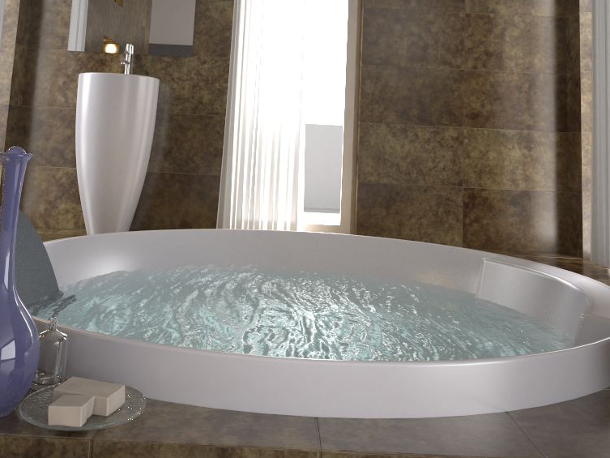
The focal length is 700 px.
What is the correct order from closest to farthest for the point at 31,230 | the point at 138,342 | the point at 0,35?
the point at 138,342 < the point at 31,230 < the point at 0,35

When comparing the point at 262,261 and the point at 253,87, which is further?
the point at 253,87

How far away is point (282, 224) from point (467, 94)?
1.38 metres

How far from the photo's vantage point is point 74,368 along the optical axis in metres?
1.36

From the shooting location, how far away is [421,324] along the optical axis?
2.11 m

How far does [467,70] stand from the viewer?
426 cm

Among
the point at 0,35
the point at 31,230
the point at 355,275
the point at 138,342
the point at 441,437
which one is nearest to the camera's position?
the point at 441,437

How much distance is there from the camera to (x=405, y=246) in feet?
9.41

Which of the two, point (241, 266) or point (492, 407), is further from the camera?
point (241, 266)

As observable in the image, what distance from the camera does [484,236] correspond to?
14.4 feet

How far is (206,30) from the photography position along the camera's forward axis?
4.17 meters

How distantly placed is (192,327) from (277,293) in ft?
1.75

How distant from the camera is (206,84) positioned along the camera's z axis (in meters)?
4.21

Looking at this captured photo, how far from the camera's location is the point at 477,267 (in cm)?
266

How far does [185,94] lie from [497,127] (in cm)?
192

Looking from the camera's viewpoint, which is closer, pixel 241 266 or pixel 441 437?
pixel 441 437

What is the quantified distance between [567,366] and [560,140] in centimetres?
320

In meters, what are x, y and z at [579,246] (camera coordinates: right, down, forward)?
(1.58, 0.09, 4.24)

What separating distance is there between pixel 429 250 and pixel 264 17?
2.04m

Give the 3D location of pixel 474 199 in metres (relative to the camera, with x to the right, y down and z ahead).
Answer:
(1.02, -0.18, 4.35)

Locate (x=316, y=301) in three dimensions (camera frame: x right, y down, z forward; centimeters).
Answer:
(3, 22, 232)

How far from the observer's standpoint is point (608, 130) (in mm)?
3668

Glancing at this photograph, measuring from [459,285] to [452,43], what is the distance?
6.81 ft
